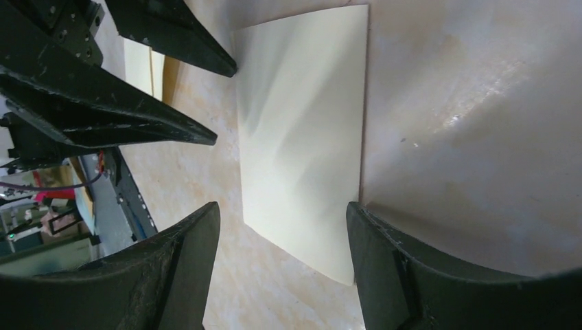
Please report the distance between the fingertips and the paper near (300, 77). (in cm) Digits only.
7.2
